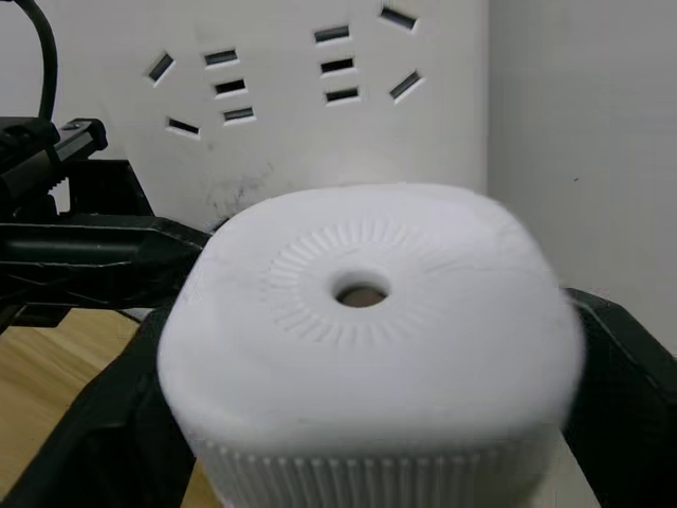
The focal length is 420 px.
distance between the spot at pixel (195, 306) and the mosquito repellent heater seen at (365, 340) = 2.7 cm
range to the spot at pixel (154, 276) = 9.7 cm
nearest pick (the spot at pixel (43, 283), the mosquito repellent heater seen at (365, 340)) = the mosquito repellent heater seen at (365, 340)
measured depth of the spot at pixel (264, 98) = 8.3 cm
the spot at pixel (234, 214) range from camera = 9.7 cm
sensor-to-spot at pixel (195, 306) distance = 6.5 cm
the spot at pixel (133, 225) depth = 9.8 cm
